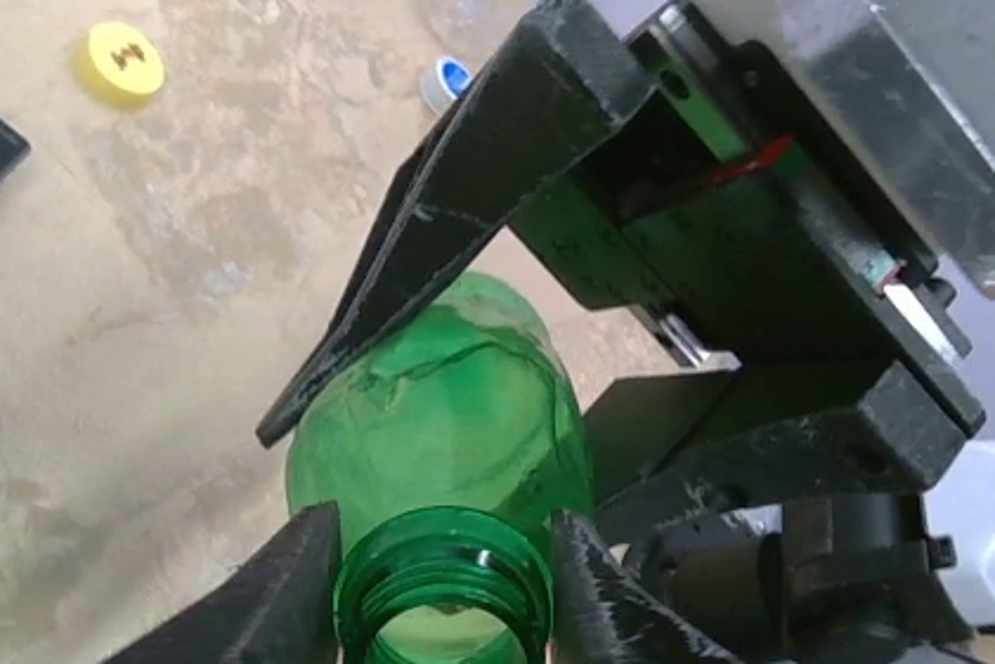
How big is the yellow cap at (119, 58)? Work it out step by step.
Actual size ≈ 3.3 cm
Edge pixels: (101, 21), (141, 102)
Apparent size = sqrt((141 - 101)^2 + (102 - 21)^2) = 90 px
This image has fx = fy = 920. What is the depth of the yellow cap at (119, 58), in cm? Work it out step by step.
Distance = focal length * actual size / apparent size = 920 * 3.3 / 90 = 33.7 cm
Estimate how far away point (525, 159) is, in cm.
15.2
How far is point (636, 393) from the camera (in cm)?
22.2
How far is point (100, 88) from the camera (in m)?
0.335
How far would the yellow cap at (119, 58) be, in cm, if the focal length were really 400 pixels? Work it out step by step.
Distance = focal length * actual size / apparent size = 400 * 3.3 / 90 = 14.7 cm
